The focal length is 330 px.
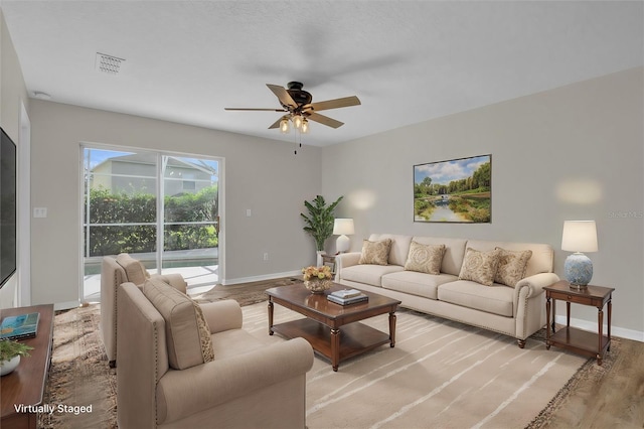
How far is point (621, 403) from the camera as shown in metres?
2.21

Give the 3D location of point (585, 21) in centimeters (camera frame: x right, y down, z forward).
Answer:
(194, -142, 246)

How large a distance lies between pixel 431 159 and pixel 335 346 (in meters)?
3.34

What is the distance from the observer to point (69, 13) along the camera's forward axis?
2369 millimetres

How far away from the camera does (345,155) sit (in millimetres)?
6457

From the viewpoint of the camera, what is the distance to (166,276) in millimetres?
2848

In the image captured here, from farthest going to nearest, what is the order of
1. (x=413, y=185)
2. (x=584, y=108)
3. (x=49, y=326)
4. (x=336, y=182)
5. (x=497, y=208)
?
(x=336, y=182)
(x=413, y=185)
(x=497, y=208)
(x=584, y=108)
(x=49, y=326)

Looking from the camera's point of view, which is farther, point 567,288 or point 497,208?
point 497,208

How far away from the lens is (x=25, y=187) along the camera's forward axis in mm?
3932

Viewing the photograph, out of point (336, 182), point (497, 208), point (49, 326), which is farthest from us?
point (336, 182)

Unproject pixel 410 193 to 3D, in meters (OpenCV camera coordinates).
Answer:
(1.39, -0.33, 5.28)

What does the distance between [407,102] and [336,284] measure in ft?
7.98

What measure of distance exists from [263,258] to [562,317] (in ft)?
14.8

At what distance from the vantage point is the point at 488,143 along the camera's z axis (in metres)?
4.32

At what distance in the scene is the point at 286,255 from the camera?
650 centimetres

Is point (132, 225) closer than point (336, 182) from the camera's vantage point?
Yes

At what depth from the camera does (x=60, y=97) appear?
4.03 meters

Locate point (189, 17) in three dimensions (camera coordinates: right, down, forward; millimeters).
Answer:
(-959, -1426, 2414)

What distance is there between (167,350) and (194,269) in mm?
4345

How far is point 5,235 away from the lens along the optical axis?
223 cm

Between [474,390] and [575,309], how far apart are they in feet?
6.88

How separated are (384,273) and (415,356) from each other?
159 cm

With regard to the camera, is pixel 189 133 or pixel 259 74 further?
pixel 189 133
